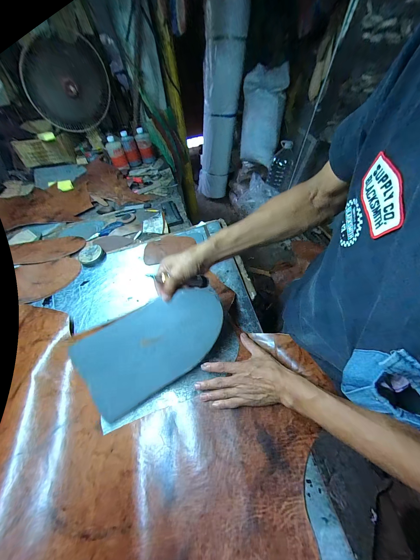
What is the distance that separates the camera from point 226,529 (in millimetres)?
311

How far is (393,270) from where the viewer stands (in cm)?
20.3

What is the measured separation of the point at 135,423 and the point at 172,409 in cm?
7.3

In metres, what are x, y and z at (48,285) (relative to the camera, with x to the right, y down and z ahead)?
(-0.487, 0.018, 0.646)

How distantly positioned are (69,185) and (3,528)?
1143mm

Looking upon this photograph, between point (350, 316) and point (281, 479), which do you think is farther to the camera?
point (281, 479)

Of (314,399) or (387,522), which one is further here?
(387,522)

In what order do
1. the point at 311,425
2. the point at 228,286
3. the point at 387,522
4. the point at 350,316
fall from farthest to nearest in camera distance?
1. the point at 387,522
2. the point at 228,286
3. the point at 311,425
4. the point at 350,316

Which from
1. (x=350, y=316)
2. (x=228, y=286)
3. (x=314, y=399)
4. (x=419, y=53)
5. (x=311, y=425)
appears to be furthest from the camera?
(x=228, y=286)

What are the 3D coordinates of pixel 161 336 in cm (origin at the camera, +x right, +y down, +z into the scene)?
(-9.6, 11.1, 42.4)

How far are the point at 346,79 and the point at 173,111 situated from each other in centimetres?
100.7

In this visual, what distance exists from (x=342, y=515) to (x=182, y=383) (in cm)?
108.3

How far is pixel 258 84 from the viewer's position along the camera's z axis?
62.21 inches

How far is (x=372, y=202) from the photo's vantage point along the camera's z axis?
0.227m

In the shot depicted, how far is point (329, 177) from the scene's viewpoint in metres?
0.336

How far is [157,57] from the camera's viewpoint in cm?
92.2

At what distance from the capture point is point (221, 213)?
214.8 centimetres

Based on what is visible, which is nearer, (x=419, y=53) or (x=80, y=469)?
(x=419, y=53)

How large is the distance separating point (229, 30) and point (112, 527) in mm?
2240

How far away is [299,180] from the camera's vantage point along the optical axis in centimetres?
167.3

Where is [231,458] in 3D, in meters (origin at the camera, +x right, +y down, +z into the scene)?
(0.035, 0.297, 0.356)

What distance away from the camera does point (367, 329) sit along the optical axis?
0.786ft

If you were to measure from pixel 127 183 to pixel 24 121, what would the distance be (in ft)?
2.392
